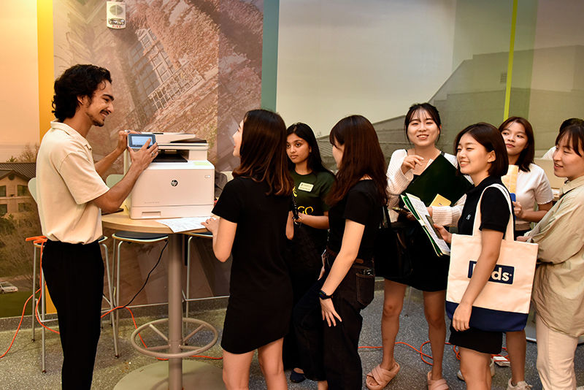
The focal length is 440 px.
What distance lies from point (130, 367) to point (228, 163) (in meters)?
1.63

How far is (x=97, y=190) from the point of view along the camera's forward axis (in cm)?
184

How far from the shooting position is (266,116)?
5.56 ft

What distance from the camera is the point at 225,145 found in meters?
3.51

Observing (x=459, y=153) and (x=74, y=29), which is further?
(x=74, y=29)

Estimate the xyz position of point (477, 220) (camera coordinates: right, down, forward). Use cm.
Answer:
(73, 10, 173)

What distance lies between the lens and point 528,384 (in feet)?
8.43

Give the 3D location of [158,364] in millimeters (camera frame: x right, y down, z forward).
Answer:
(-813, 1031, 2678)

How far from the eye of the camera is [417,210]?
1.91 m

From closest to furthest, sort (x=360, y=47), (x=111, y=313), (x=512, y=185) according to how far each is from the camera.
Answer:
(x=512, y=185) < (x=111, y=313) < (x=360, y=47)

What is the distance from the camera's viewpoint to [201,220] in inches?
84.7

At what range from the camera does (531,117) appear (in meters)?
4.43

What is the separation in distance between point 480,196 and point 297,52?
2360 millimetres

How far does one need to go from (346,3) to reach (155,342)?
310cm

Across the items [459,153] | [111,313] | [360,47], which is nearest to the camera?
[459,153]

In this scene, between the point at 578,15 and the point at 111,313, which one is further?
the point at 578,15

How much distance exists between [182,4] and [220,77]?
1.91ft

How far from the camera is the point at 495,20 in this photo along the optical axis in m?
4.23

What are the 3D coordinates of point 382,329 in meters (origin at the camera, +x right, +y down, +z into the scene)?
(0.52, 0.77, 2.54)

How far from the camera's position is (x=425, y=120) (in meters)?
2.45

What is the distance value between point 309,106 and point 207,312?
1.91m

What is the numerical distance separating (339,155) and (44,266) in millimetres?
1341

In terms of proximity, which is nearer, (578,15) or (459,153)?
(459,153)
